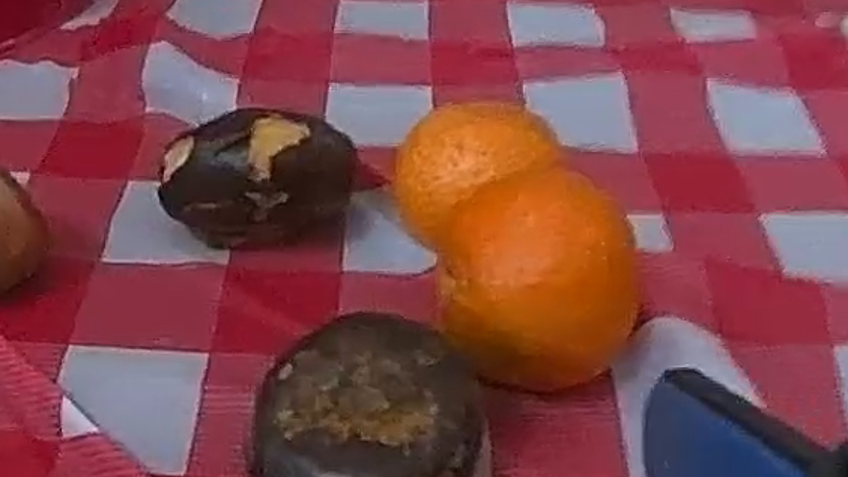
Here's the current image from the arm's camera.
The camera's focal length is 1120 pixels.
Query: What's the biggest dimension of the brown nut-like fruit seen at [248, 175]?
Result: 0.043 metres
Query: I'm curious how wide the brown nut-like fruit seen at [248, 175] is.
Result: 0.031 metres
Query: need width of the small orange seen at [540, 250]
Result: 0.037 metres
